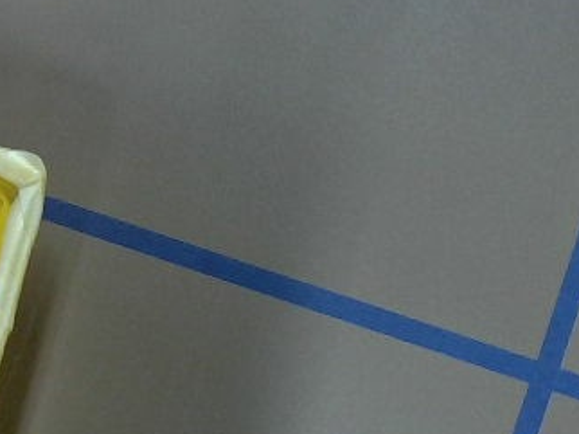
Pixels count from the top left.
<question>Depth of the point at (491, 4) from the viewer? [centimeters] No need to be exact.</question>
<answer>Approx. 34 centimeters.</answer>
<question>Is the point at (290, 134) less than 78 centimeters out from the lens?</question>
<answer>Yes.</answer>
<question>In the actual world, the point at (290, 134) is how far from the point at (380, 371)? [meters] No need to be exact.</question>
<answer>Approx. 0.10 meters.</answer>
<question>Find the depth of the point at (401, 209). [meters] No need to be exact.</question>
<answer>Approx. 0.34 meters.</answer>
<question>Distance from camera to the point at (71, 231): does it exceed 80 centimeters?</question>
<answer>No.</answer>
